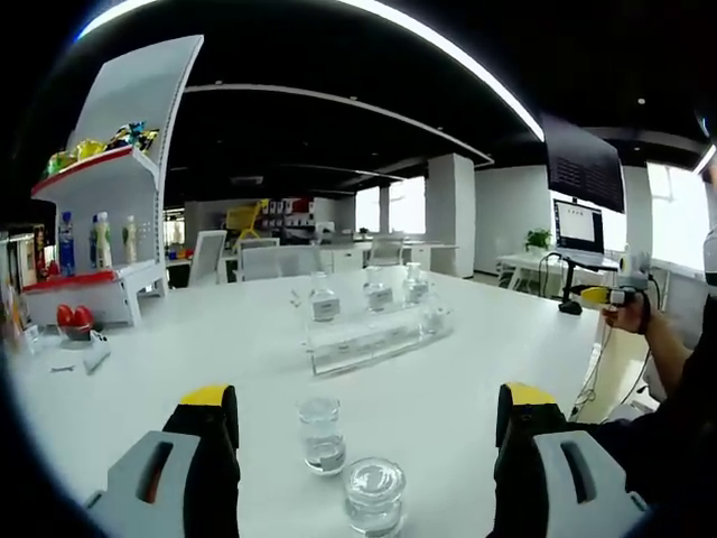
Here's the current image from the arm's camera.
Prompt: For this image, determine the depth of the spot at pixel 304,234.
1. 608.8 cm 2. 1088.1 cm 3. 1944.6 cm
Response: 1

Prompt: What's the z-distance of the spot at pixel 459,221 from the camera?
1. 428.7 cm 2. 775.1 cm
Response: 1

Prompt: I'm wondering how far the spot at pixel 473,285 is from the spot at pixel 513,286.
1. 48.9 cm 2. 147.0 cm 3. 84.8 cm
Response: 2

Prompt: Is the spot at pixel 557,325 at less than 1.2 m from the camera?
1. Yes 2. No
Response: 1

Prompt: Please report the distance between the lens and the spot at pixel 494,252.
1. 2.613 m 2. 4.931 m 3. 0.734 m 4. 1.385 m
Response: 2

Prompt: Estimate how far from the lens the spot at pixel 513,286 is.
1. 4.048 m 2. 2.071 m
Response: 2

